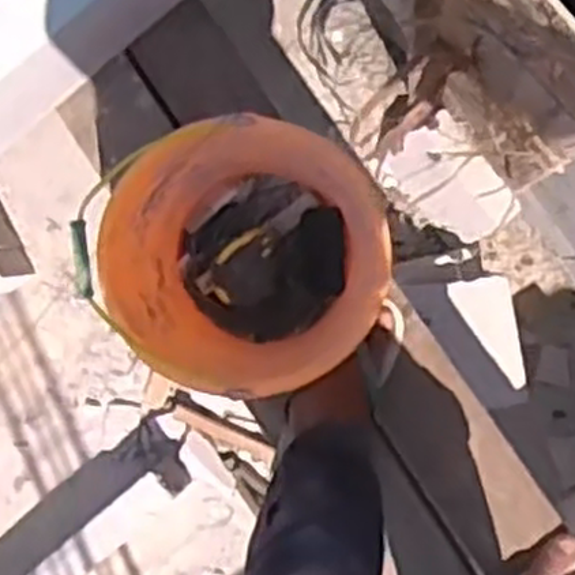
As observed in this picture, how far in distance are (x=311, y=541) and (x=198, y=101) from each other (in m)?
0.623

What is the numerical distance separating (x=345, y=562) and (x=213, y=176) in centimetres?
52.1

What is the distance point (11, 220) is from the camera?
208.3 centimetres

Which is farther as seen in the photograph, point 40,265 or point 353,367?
point 40,265

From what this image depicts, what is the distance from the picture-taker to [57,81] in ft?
3.915

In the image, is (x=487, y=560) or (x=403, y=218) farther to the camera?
(x=403, y=218)

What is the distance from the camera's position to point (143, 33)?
3.899 ft

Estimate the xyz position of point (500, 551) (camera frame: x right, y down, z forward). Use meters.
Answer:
(0.246, 0.302, 1.187)

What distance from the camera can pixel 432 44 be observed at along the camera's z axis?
1.412m

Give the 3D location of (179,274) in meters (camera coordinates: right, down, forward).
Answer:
(-0.131, -0.017, 1.184)

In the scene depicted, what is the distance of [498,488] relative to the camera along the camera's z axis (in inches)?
47.26

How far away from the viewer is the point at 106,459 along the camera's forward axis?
6.862ft

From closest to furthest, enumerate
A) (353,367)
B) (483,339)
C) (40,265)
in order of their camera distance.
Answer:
(353,367) < (483,339) < (40,265)

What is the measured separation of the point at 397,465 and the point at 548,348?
2.962ft

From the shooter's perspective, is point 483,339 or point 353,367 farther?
point 483,339

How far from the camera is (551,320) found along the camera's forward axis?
199.5cm

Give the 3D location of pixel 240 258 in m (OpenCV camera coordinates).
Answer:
(-0.055, -0.035, 1.140)

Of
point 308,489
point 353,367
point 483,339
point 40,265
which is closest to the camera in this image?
point 308,489

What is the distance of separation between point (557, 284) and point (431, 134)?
0.399 m

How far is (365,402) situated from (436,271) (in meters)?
0.639

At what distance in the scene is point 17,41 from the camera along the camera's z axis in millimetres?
1082

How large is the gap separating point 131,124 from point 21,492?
111.5cm

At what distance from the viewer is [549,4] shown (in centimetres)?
81.8
